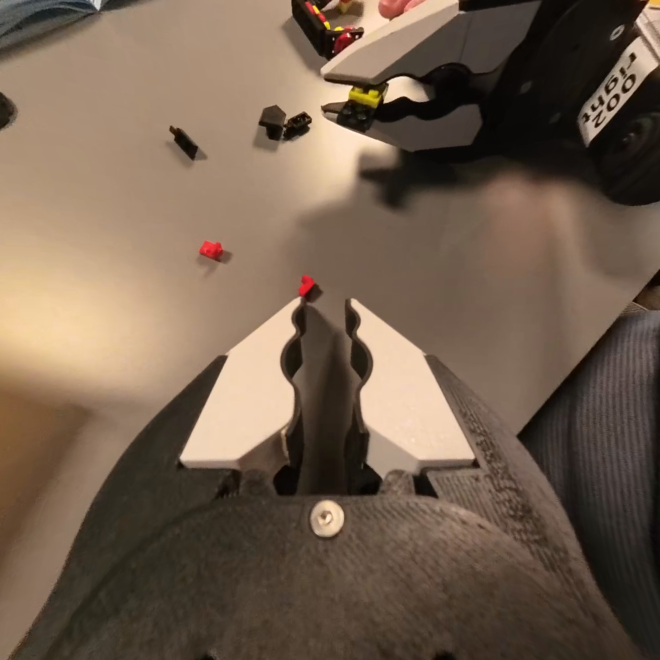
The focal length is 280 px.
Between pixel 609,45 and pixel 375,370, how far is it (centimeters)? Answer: Best guess: 21.9 cm.
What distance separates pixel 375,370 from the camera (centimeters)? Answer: Pixel 375,370 sits about 9.0 cm away.
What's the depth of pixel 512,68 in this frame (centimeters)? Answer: Depth: 15.4 cm.
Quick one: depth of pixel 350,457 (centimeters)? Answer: 13.9 cm or so.
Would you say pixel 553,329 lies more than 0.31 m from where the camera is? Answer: No
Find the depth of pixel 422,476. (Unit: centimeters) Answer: Around 6.3 cm.
